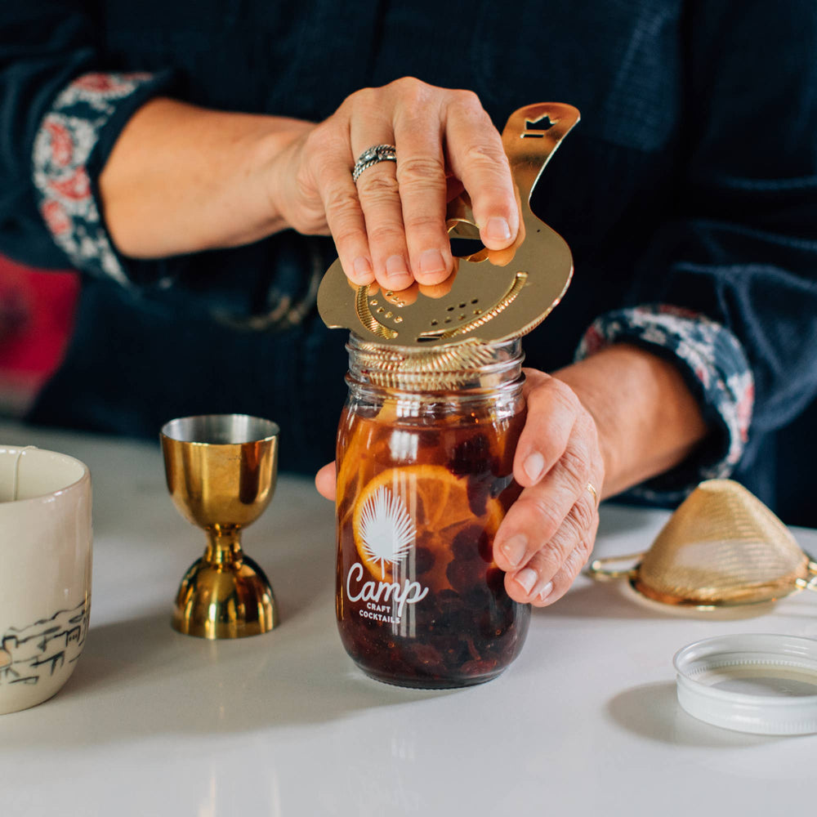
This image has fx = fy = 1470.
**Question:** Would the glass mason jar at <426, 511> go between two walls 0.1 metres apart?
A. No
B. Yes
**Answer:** B

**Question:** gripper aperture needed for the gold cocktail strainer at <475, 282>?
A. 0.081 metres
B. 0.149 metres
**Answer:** A

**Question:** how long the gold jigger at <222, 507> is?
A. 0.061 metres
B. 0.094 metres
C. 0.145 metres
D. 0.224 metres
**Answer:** B

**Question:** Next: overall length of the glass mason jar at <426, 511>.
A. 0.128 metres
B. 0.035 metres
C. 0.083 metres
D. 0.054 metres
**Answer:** A

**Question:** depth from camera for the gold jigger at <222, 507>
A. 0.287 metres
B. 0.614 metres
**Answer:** B

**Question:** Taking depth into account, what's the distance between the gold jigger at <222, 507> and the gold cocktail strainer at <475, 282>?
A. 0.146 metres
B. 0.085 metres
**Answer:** A

